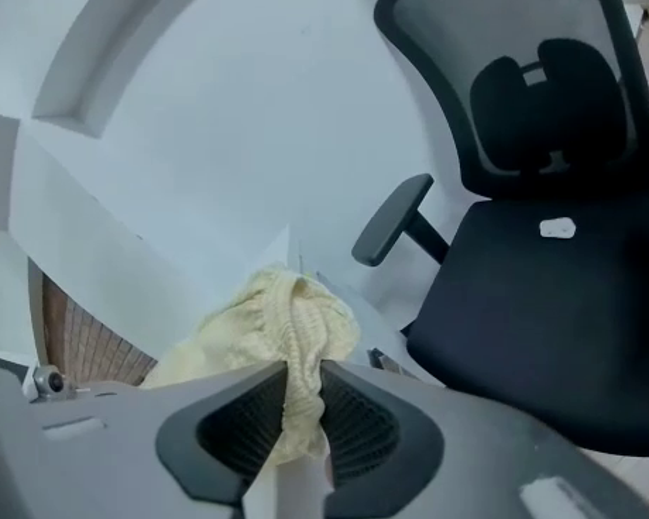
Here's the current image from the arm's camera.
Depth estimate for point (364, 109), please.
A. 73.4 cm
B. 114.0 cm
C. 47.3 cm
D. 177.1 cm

C

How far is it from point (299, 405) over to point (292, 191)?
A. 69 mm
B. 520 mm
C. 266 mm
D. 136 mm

B

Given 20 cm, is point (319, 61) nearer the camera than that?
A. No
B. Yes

A

